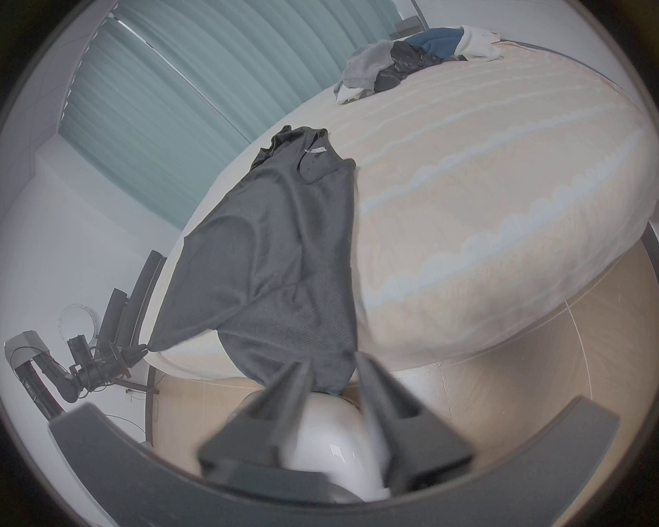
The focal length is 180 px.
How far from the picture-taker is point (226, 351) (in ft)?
0.542

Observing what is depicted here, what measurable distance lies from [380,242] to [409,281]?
3.5cm

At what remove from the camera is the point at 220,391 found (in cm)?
68.5

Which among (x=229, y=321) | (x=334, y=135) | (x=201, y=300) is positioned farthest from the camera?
(x=334, y=135)

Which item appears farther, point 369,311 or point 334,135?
point 334,135

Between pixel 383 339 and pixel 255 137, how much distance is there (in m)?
1.821

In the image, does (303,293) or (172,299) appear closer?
(303,293)

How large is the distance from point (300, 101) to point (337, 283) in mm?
1691

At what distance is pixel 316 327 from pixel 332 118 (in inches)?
17.56

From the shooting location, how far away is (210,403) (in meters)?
0.681

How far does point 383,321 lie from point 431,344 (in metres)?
0.051

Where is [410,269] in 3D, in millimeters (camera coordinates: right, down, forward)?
(52, 4, 107)

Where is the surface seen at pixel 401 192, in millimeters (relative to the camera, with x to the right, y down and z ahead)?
(59, -59, 135)

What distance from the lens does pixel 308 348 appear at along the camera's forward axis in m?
0.122

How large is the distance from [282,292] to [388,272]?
84 millimetres

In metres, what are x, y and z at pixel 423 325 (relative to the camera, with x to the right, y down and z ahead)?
(0.067, 0.044, 0.114)

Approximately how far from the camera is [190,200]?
1.727 metres

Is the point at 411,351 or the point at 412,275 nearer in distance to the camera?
the point at 412,275

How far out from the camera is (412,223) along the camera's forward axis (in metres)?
0.117

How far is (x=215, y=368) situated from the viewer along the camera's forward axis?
24.9 cm

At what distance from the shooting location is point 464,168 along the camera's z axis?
0.110 m

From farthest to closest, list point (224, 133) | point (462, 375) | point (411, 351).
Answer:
1. point (224, 133)
2. point (462, 375)
3. point (411, 351)

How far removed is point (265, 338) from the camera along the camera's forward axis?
0.453 feet
